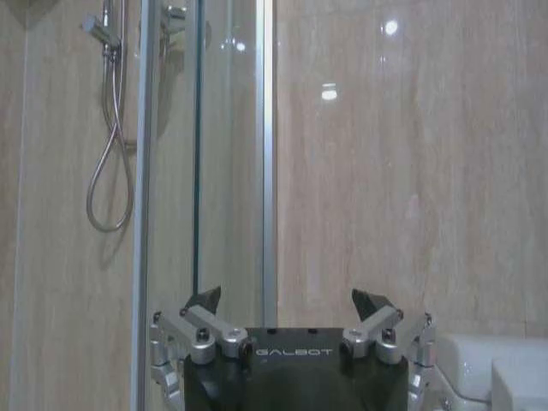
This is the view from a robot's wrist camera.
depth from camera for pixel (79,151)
873 mm from the camera.
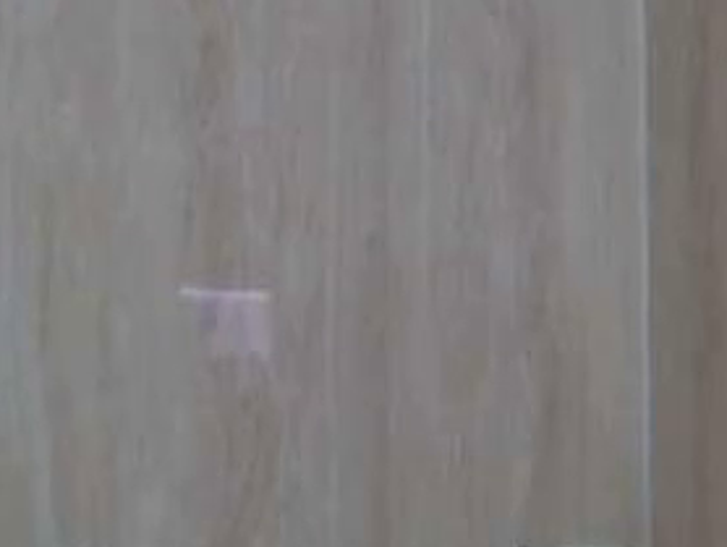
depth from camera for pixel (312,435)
542 mm from the camera.
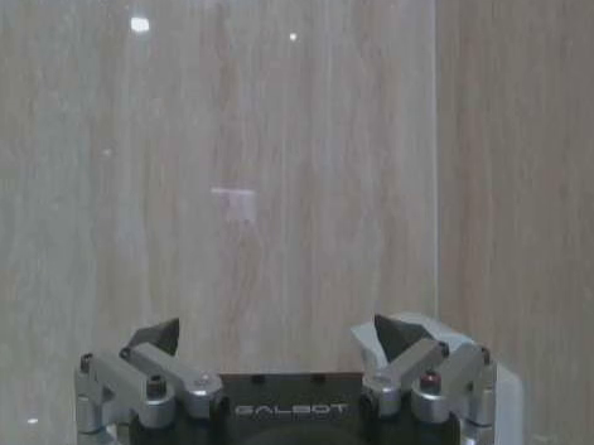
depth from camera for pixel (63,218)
488 mm from the camera.
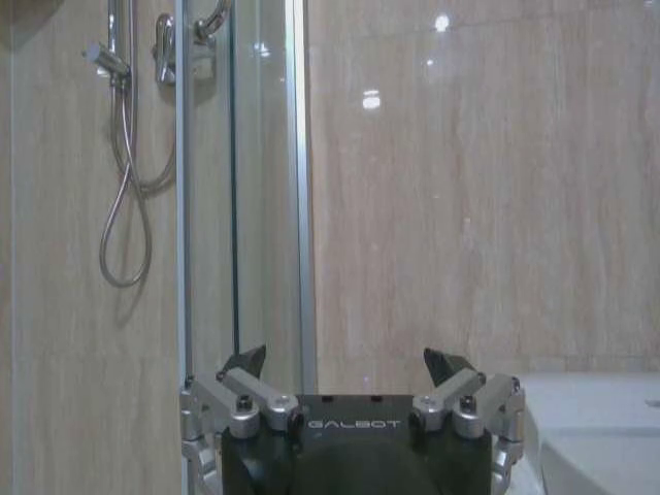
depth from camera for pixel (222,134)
447 mm from the camera.
